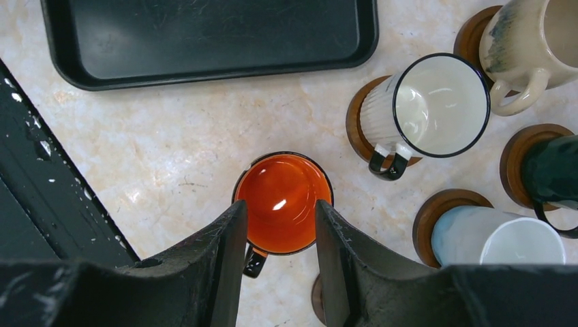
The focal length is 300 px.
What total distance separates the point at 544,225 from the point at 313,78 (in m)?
0.271

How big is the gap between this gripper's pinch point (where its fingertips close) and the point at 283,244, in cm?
12.7

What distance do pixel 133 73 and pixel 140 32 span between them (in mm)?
45

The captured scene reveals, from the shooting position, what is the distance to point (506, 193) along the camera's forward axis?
1.219ft

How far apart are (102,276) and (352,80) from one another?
0.345 m

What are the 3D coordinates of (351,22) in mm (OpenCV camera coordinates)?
(73, -168, 343)

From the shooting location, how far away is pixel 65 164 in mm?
319

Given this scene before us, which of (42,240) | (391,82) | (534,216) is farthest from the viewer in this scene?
(534,216)

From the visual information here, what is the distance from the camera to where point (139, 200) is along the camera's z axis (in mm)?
329

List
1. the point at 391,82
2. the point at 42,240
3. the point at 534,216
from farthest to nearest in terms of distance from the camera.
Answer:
the point at 534,216 > the point at 42,240 > the point at 391,82

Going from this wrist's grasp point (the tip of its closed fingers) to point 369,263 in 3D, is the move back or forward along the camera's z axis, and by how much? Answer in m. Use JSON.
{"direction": "back", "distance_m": 0.076}

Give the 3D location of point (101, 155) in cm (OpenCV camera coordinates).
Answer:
(-20.7, -1.1, 32.3)

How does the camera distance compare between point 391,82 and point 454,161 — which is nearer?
point 391,82

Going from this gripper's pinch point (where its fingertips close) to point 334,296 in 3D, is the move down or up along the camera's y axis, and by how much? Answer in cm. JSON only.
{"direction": "down", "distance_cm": 2.0}

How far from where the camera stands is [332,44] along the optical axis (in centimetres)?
34.2

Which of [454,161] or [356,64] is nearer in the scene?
[356,64]

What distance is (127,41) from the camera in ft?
1.051

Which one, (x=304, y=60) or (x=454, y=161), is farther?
(x=454, y=161)

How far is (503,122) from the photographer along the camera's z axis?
36.7cm

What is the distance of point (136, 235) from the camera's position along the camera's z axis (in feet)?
1.083

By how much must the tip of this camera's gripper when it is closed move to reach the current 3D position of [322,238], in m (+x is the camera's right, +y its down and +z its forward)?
(0.017, 0.009, -0.031)

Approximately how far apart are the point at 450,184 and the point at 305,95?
0.212 meters

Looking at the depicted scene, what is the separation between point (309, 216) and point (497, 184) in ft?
0.812

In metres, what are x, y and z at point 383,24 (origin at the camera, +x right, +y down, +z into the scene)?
(0.112, -0.167, 0.347)

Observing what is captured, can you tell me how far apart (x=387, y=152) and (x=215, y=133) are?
190 mm

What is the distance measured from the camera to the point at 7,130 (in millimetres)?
311

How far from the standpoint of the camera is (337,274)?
85 millimetres
